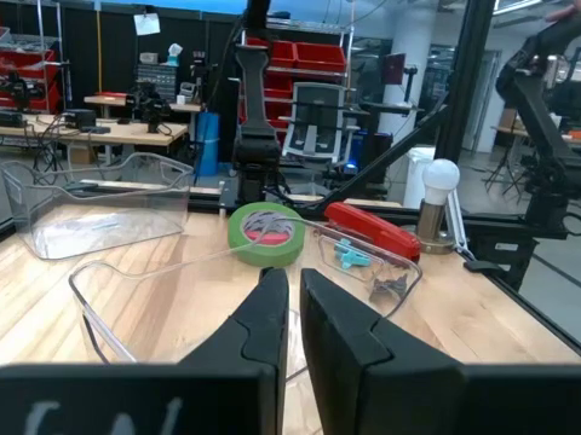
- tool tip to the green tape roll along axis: 400 mm.
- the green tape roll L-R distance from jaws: Left by 7 mm.
